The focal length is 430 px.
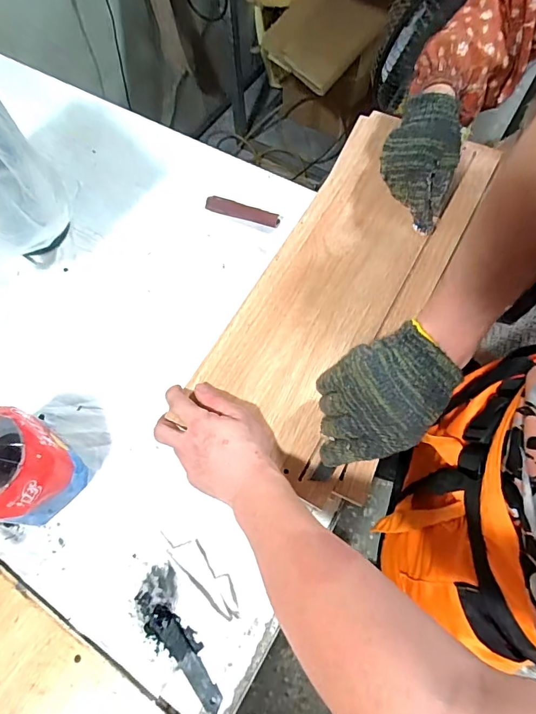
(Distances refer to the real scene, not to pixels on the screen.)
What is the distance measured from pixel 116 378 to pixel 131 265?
0.558 feet

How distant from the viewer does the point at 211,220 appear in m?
0.621

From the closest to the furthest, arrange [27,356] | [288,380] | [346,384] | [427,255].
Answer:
[346,384]
[288,380]
[427,255]
[27,356]

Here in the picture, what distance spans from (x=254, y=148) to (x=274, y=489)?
172.2 cm

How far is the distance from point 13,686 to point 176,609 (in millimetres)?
163

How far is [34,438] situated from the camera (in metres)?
0.410

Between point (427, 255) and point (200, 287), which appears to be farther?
point (200, 287)

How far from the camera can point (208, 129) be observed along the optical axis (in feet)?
5.697

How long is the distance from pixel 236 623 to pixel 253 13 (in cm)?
177.0

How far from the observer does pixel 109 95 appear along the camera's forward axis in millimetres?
1347

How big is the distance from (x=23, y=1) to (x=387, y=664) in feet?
5.114

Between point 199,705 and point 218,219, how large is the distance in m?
0.568

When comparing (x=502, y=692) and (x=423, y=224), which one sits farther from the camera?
(x=423, y=224)

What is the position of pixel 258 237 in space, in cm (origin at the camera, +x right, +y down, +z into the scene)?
(-1.3, -16.8, 60.4)

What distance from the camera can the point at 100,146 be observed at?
2.235ft

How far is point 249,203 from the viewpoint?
62.5cm

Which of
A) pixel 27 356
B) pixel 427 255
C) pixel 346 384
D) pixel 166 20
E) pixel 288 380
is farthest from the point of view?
pixel 166 20

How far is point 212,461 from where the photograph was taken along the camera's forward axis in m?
0.393

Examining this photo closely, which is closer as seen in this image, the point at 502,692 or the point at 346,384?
the point at 502,692

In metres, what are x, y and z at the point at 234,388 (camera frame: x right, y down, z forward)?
(-0.036, 0.034, 0.456)

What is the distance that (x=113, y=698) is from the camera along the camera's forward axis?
395mm

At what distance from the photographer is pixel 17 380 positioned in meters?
0.540

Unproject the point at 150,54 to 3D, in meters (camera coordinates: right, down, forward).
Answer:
(-0.377, -0.971, 1.372)
